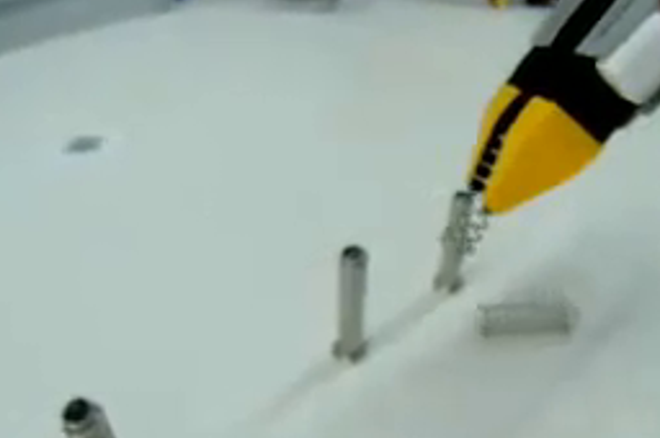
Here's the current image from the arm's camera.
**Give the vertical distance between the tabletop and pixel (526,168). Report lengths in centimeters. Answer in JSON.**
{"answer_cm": 10.8}

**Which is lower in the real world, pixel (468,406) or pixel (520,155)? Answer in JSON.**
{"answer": "pixel (468,406)"}

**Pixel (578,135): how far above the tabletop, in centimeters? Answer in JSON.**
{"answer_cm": 12.3}

